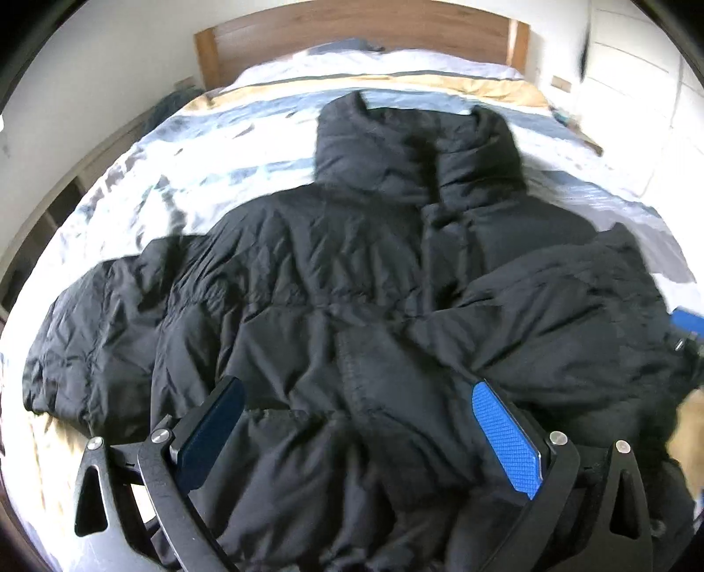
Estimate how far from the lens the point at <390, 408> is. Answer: 13.4 centimeters.
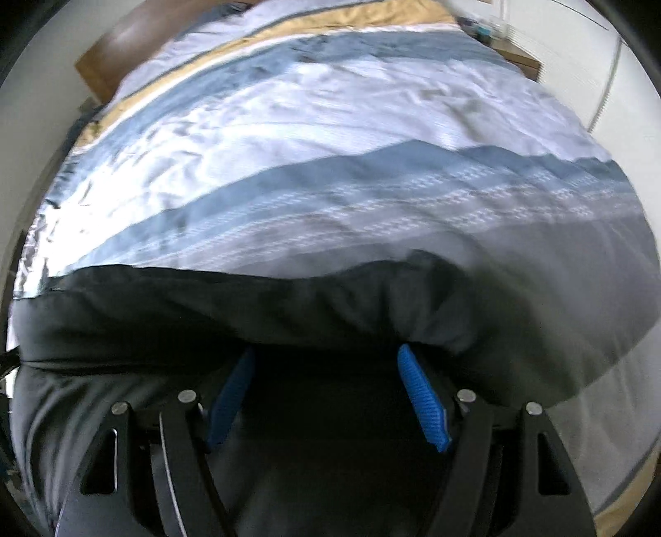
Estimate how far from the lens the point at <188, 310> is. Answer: 11.5 centimeters.
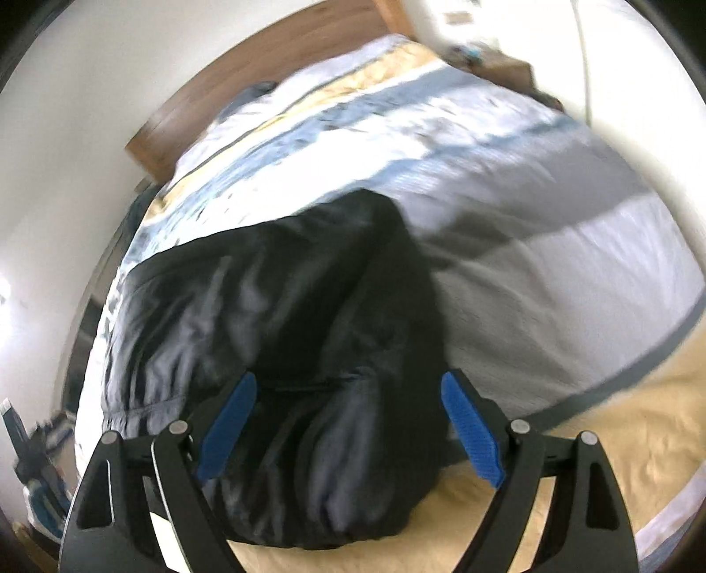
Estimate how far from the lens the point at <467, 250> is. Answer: 28.6 centimeters.
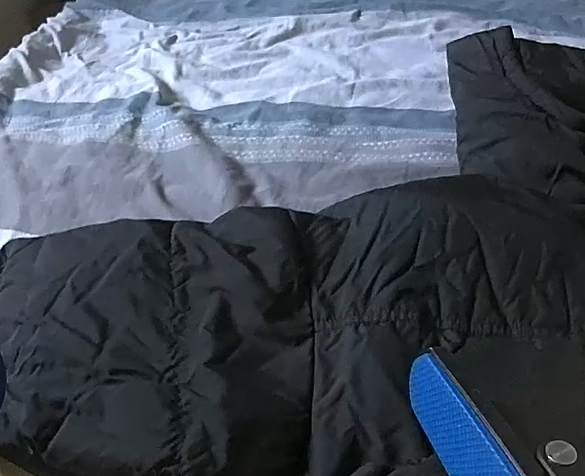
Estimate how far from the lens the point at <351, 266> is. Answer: 31.7 centimeters.
